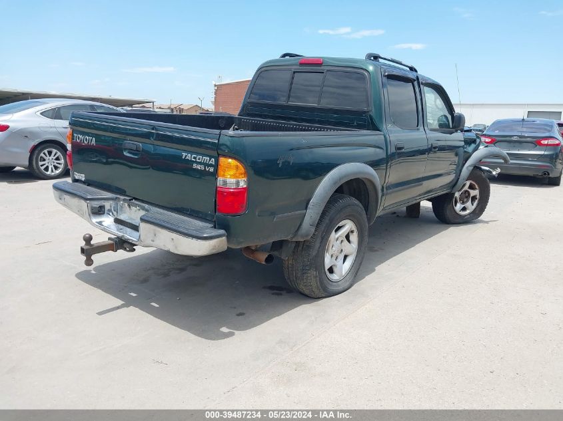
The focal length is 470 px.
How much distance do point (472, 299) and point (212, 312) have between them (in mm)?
2288

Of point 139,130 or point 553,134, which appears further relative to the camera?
point 553,134

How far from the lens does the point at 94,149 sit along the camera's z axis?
3898 millimetres

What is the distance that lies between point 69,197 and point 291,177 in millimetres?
1930

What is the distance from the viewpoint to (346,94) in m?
4.64

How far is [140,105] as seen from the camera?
102 feet

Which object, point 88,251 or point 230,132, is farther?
point 88,251

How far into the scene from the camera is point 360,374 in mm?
2912

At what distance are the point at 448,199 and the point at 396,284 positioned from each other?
281 centimetres

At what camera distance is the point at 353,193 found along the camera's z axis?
438cm

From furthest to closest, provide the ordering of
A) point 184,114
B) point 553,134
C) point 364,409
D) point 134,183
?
point 553,134 → point 184,114 → point 134,183 → point 364,409

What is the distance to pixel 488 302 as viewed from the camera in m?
4.09

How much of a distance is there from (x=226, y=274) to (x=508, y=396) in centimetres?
263

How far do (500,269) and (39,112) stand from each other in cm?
842

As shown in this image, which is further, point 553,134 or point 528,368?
point 553,134

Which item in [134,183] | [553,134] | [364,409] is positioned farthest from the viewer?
[553,134]

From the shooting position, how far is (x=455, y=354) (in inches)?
126

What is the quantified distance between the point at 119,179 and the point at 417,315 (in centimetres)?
264

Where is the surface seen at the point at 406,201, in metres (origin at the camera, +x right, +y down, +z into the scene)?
(1.39, -0.10, 5.16)

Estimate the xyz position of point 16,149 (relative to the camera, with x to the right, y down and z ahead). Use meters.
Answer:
(-4.90, -1.13, 8.62)

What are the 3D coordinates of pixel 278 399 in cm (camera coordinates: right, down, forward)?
(-2, 107, 264)

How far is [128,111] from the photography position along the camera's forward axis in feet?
18.9

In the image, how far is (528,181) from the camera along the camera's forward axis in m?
11.8
